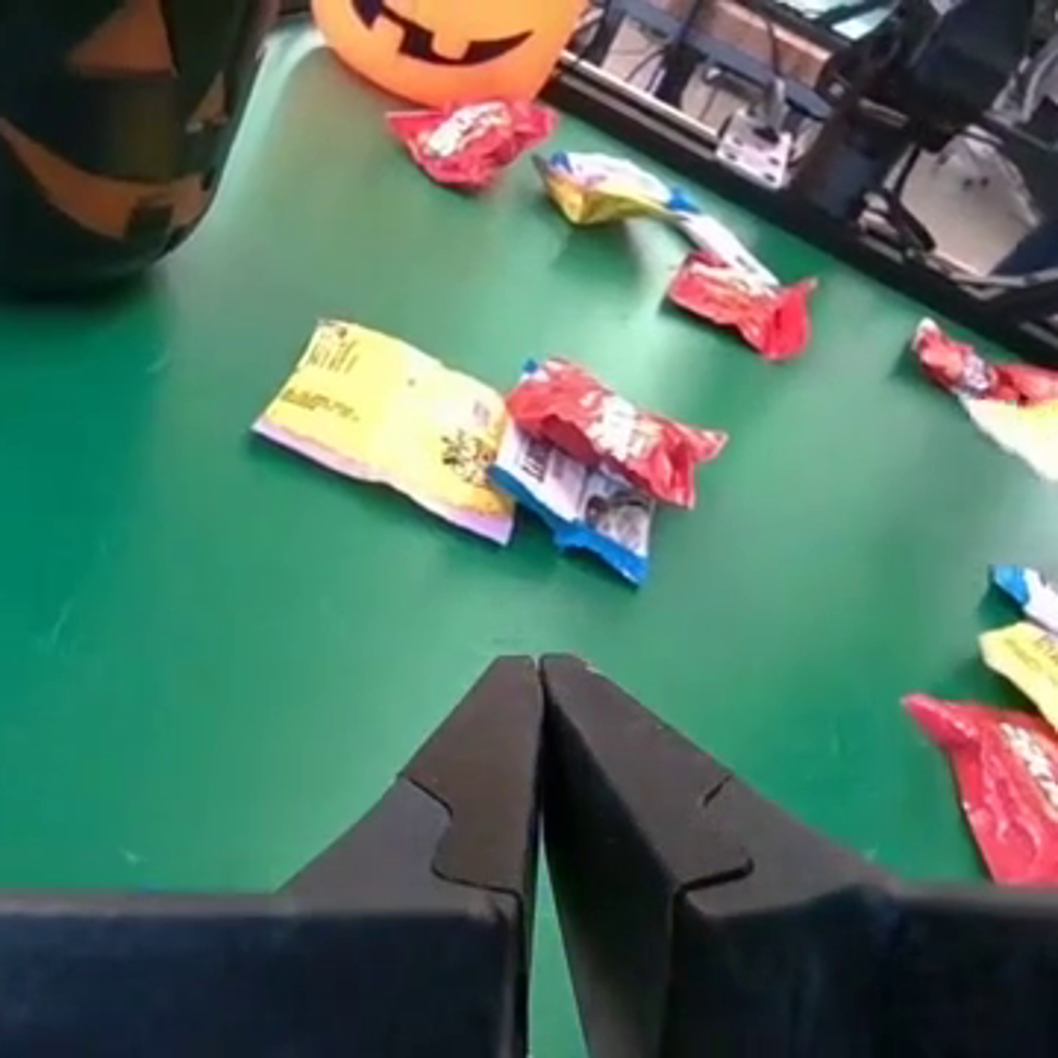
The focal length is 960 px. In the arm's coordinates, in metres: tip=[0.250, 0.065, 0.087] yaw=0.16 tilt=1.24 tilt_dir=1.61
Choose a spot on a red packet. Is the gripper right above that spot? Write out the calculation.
Red packet: at (1035, 806)
Where the gripper would land: (331, 1042)
Offset right in the image ≈ 0.202 m
Offset up in the image ≈ 0.092 m
Image right, in the arm's axes = (cos(yaw), sin(yaw)) = (cos(0.16), sin(0.16)) = (0.987, 0.159)
Image up, in the arm's axes = (-sin(yaw), cos(yaw)) = (-0.159, 0.987)
Move = offset right * image right + offset up * image up = 0.202 * (0.987, 0.159) + 0.092 * (-0.159, 0.987) = (0.185, 0.123) m
New position = tip + move = (0.250, 0.065) + (0.185, 0.123) = (0.435, 0.188) m
Length of the move = sqrt(0.185^2 + 0.123^2) = 0.222 m
Lined up (within 0.02 m)? 0.222 >= 0.02, so no
